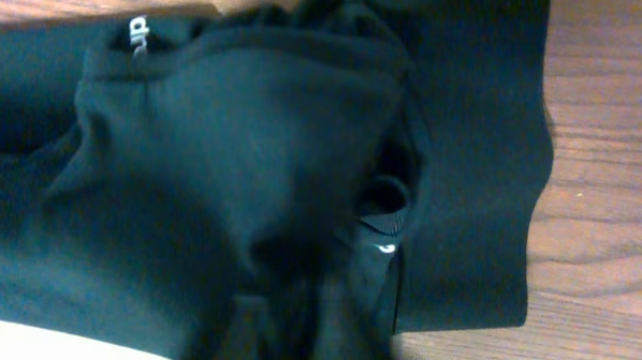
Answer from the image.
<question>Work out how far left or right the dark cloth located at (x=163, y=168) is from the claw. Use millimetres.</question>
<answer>Roughly 70 mm left for the dark cloth located at (x=163, y=168).</answer>
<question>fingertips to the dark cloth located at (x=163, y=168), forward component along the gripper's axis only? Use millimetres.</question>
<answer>95 mm ahead.</answer>
